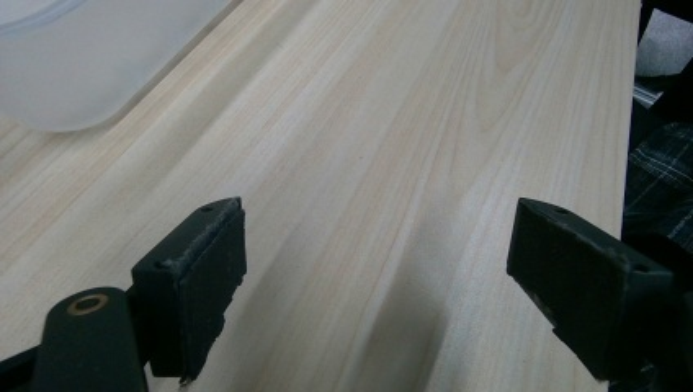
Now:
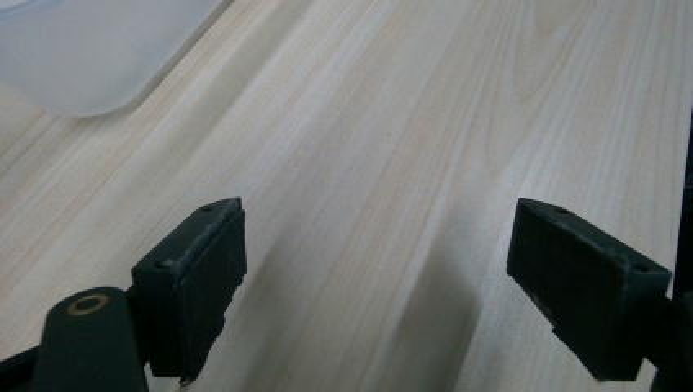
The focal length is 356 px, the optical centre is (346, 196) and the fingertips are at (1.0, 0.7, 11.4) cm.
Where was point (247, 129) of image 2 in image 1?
[225, 149]
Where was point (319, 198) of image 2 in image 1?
[294, 217]
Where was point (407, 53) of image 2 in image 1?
[379, 83]
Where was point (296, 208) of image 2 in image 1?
[271, 226]
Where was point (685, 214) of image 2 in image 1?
[625, 238]
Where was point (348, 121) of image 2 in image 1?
[323, 145]
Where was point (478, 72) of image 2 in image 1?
[443, 104]
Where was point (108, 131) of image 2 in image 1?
[83, 147]
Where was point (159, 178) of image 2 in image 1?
[134, 195]
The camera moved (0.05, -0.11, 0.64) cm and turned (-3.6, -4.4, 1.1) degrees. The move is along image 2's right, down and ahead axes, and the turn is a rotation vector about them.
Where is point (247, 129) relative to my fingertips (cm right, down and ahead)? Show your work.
In image 1: (225, 149)
Lens distortion: small
Without the rotation = (225, 149) rotated by (3.6, 4.4, -1.1) degrees = (253, 129)
Disparity in x = 253 - 247 = 6 px, too small to triangulate
Depth ≈ 13.4 cm
Right of the camera = (x - centre x) · depth / focal length = (247 - 346) · 13.4 / 356 = -3.7 cm
Down from the camera = (y - centre y) · depth / focal length = (129 - 196) · 13.4 / 356 = -2.5 cm
Offset = (right, down, depth) - fingertips = (-3.7, -2.5, 13.4) - (1.0, 0.7, 11.4) = (-4.7, -3.2, 2.0) cm
Would the fingertips close on that exact spot? no
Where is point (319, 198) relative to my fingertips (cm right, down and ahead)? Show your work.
In image 1: (294, 217)
Lens distortion: small
Without the rotation = (294, 217) rotated by (3.6, 4.4, -1.1) degrees = (322, 195)
Disparity in x = 322 - 319 = 3 px, too small to triangulate
Depth ≈ 12.6 cm
Right of the camera = (x - centre x) · depth / focal length = (319 - 346) · 12.6 / 356 = -1.0 cm
Down from the camera = (y - centre y) · depth / focal length = (198 - 196) · 12.6 / 356 = 0.1 cm
Offset = (right, down, depth) - fingertips = (-1.0, 0.1, 12.6) - (1.0, 0.7, 11.4) = (-2.0, -0.6, 1.2) cm
Would the fingertips close on that exact spot? maybe
